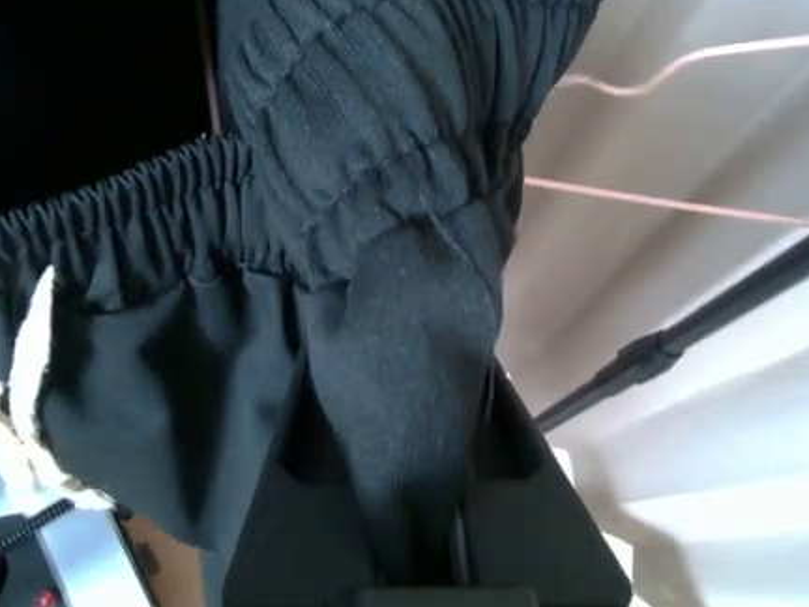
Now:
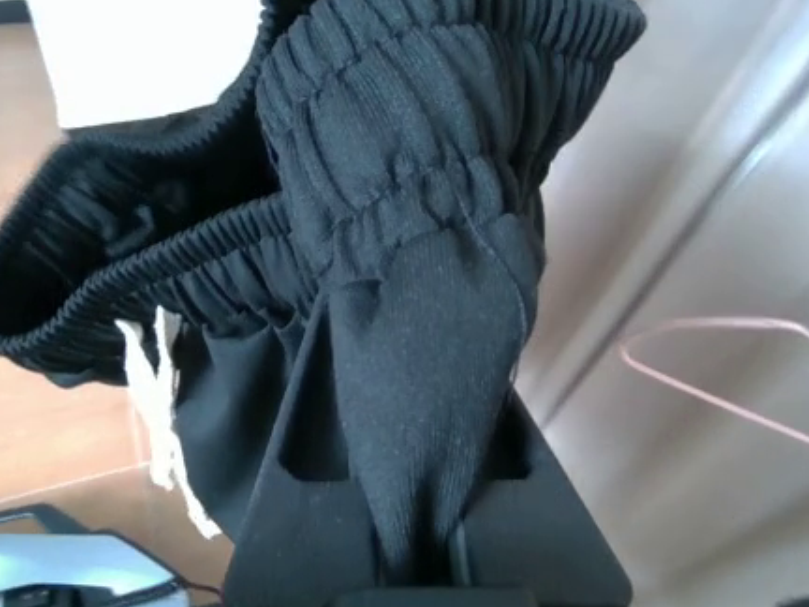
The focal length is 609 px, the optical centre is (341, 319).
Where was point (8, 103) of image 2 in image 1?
out of view
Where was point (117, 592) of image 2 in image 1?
[28, 515]
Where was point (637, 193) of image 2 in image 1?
out of view
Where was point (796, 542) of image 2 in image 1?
[640, 284]
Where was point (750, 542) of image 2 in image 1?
[603, 294]
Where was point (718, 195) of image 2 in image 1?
out of view
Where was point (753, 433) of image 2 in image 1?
[593, 195]
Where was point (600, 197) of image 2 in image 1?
out of view
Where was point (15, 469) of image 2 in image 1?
out of view
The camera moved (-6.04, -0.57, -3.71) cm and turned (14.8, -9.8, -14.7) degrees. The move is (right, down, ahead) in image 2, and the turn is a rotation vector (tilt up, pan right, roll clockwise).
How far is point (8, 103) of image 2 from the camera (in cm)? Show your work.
Match in image 1: out of view, so can't triangulate
Estimated depth ≈ 195.6 cm
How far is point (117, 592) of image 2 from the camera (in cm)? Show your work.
Match in image 1: (28, 515)
Lens distortion: small
Without the rotation = (28, 515) rotated by (-14.8, 9.8, 14.7) degrees = (66, 603)
Disparity in x = 66 - 117 = -51 px
Pixels from centre = 66 - 341 = -275 px
Depth = (focal length · move right - pixels from centre · move ahead) / disparity = (609 · (-6.04) - (-275) · (-3.71)) / (-51) = (-3678.36 - 1020.25) / (-51) = -4698.61 / (-51) = 92.1 cm
